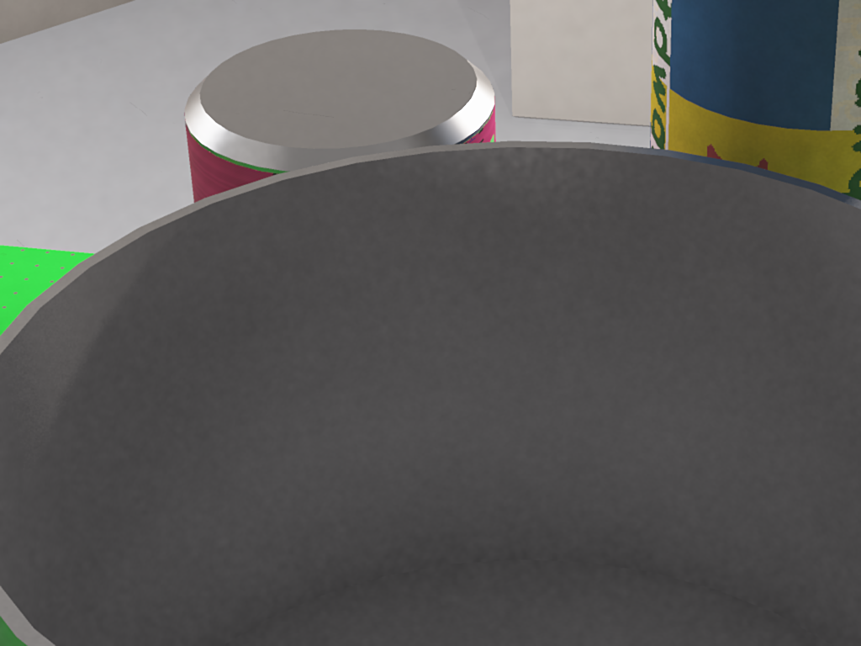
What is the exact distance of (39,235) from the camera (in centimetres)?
260.0

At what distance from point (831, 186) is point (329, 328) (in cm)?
11.5

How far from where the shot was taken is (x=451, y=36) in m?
3.072

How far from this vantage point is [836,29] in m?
0.438

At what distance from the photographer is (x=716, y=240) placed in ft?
1.475

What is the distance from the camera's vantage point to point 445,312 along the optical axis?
1.547 feet

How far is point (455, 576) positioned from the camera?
1.649 feet

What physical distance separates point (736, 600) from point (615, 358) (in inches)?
2.64

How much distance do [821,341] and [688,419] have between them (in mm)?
44

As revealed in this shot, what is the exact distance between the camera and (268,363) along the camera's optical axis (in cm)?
46.1

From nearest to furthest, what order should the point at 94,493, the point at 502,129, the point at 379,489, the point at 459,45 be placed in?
1. the point at 94,493
2. the point at 379,489
3. the point at 502,129
4. the point at 459,45

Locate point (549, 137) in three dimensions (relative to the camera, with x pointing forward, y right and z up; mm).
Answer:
(2778, 159, 248)

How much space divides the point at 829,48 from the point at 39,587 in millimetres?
198

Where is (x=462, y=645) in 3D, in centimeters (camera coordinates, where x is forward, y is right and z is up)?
(48.1, 0.7, -7.5)

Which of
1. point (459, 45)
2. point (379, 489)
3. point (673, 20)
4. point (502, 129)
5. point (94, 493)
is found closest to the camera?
point (94, 493)

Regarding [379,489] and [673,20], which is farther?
[379,489]

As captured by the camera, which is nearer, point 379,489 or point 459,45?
point 379,489

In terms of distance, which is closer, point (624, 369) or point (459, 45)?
point (624, 369)

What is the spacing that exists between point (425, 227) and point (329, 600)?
9.8cm

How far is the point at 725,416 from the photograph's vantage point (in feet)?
1.542

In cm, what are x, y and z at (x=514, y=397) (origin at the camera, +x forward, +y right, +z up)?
(48.4, 2.0, -1.7)

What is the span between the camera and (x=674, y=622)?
1.592 ft

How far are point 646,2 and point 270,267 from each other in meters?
2.304
